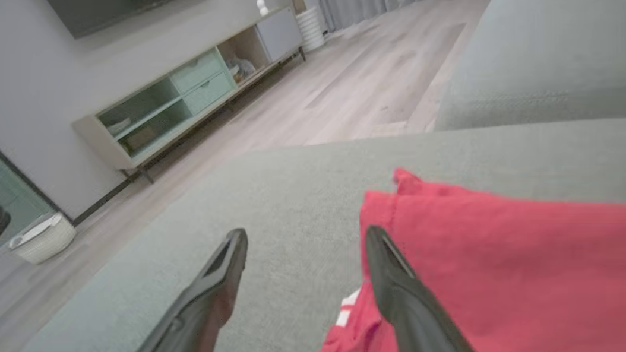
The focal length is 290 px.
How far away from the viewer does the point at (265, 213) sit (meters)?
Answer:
0.302
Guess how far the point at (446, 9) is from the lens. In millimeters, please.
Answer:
2383
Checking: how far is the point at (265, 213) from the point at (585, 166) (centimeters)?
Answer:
25.8
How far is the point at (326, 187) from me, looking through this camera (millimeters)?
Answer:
298
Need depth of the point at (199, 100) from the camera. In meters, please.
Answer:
2.041
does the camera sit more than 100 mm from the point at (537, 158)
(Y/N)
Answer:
Y
